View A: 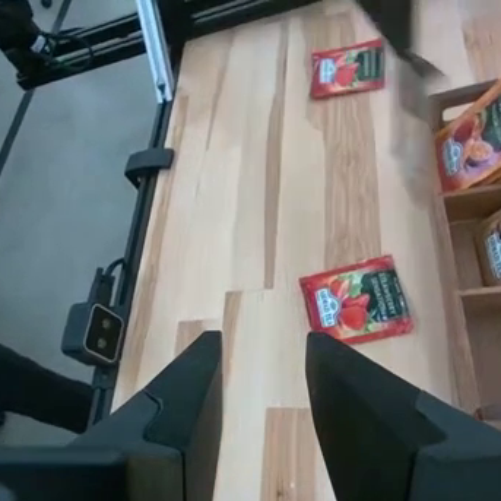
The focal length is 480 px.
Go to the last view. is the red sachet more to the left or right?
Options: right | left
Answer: right
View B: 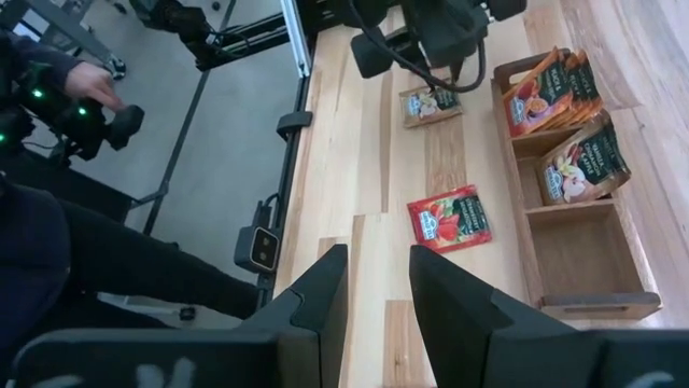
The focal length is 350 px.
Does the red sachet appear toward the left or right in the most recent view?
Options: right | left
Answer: right
